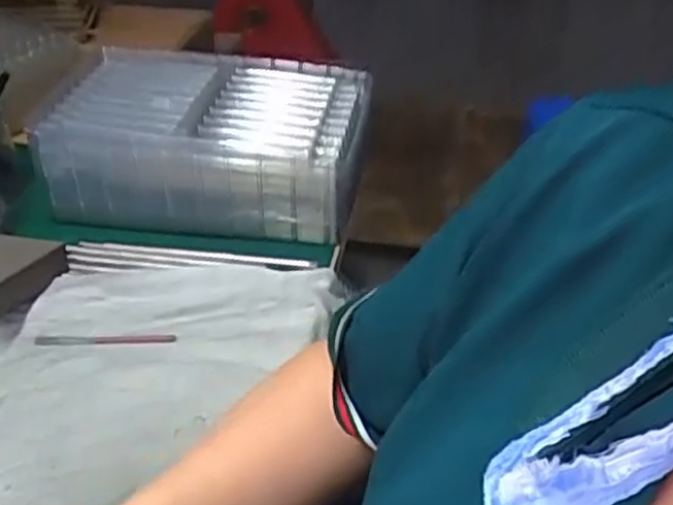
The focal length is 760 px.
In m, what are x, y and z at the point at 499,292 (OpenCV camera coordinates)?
(0.056, 0.014, 0.266)

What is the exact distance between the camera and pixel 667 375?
0.632 feet

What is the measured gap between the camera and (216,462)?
1.233 ft

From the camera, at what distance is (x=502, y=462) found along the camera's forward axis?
195 mm

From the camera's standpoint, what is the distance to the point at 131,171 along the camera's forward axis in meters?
0.658

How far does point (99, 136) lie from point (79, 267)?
11.7cm

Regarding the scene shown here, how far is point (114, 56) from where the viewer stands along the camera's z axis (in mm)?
755

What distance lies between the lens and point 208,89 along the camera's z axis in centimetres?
70.3

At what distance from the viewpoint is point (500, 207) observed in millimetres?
279

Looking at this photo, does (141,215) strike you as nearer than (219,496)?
No

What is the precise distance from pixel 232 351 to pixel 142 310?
86 mm

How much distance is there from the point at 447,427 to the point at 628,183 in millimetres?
100

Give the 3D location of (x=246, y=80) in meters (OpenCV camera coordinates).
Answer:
(-0.083, -0.159, 0.697)

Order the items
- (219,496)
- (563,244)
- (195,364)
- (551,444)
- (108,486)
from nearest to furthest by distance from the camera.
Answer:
1. (551,444)
2. (563,244)
3. (219,496)
4. (108,486)
5. (195,364)

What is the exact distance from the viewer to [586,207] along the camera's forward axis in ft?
0.818

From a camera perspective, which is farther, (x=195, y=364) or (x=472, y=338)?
(x=195, y=364)

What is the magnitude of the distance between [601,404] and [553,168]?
0.097 meters

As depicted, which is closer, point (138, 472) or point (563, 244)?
point (563, 244)

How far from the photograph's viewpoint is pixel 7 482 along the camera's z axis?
0.468 m

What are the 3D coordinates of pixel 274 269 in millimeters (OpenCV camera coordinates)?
(-50, 14, 611)

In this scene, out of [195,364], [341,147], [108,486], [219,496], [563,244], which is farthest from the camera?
[341,147]

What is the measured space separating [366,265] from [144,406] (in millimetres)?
1284

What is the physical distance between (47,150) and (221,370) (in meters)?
0.278
